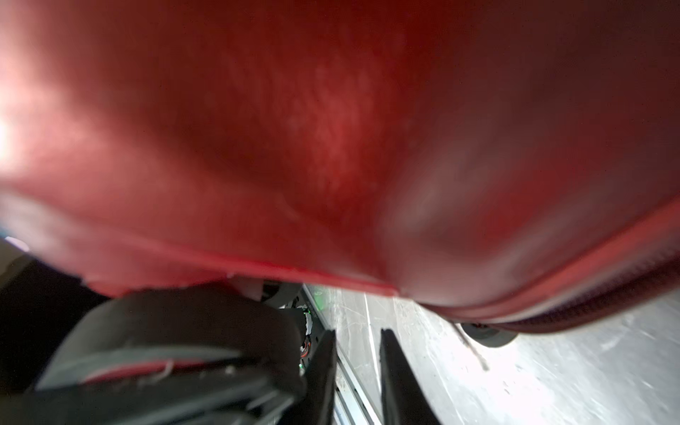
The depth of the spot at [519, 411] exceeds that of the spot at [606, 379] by 3.1 centimetres.
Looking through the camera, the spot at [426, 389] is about 23.8 centimetres away.
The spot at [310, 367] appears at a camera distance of 7.2 centimetres.
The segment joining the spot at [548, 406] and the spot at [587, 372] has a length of 3.6 centimetres.
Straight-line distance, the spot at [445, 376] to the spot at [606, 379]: 11.7 centimetres.
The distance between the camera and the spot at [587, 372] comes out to 15.3 centimetres.
